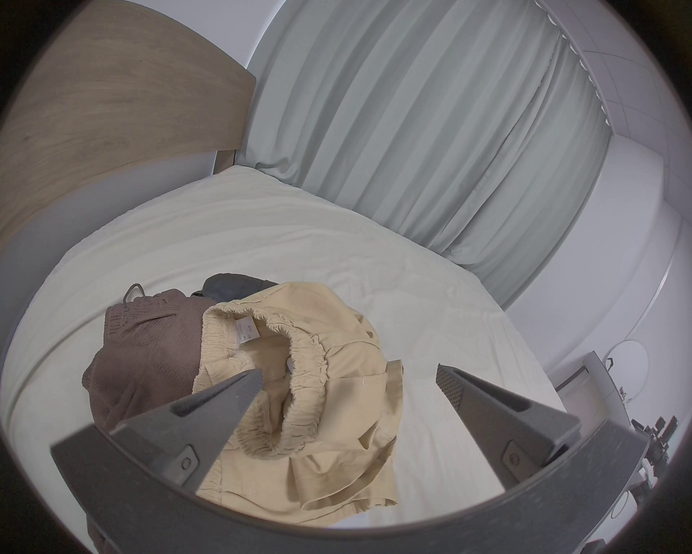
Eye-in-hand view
The camera sees the spot at (373, 218) at a depth of 1152 mm.
The camera sees the spot at (484, 214) at a depth of 1135 mm.
The camera sees the spot at (486, 292) at a depth of 1249 mm.
The camera sees the spot at (199, 278) at a depth of 264 mm.
The camera sees the spot at (365, 179) at a depth of 1017 mm.
The camera sees the spot at (451, 354) at a depth of 440 mm.
Relative to the camera, the spot at (183, 206) sits at a depth of 380 mm.
A string stretched from the spot at (199, 278) to the spot at (484, 214) would measure 1600 mm.
